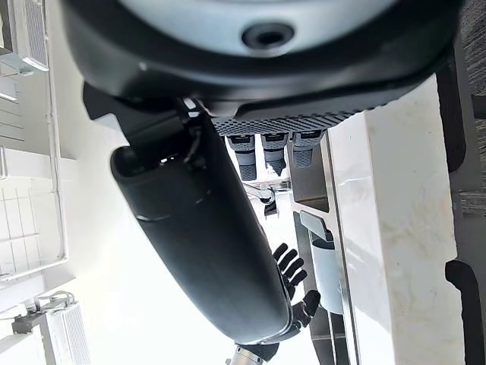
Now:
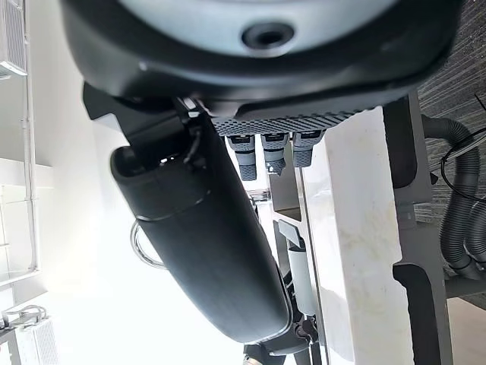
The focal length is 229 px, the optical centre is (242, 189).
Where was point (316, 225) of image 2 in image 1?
[346, 217]
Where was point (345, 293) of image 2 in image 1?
[386, 295]
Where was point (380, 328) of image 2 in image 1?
[427, 336]
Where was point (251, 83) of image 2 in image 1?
on the gripper
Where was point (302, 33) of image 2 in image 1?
on the gripper
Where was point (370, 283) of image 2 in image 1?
[418, 285]
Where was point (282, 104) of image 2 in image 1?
on the gripper
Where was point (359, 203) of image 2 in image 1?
[406, 190]
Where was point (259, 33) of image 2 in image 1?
on the gripper
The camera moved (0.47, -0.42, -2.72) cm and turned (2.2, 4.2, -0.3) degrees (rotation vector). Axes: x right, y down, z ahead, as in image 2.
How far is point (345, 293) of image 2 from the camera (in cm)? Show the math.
Same point in image 1: (386, 295)
Lens distortion: small
Without the rotation = (386, 295) rotated by (-2.2, -4.2, 0.3) degrees = (365, 302)
Shift in x = 365 - 345 = 20 px
Pixels from centre = 365 - 242 = 123 px
Depth = (focal length * move right - pixels from centre * move ahead) / shift = (229 * 0.47 - 123 * (-2.72)) / 20 = (107.63 - (-334.56)) / 20 = 442.19 / 20 = 22.1 cm
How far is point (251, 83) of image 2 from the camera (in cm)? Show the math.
Same point in image 1: it moves with the camera, so can't triangulate
Depth ≈ 4.8 cm
